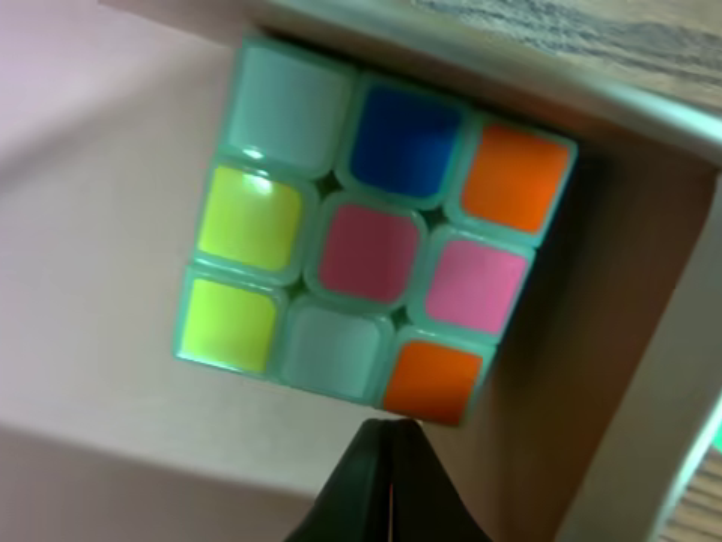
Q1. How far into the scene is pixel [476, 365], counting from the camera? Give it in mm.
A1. About 89 mm from the camera.

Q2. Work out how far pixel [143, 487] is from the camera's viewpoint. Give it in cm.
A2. Roughly 16.3 cm from the viewpoint.

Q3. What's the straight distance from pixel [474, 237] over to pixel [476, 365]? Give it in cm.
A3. Estimated: 2.4 cm.

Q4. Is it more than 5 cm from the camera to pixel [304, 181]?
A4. yes

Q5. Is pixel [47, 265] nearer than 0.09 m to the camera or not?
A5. no

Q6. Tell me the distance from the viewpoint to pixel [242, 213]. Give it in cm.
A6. Somewhere near 8.2 cm.

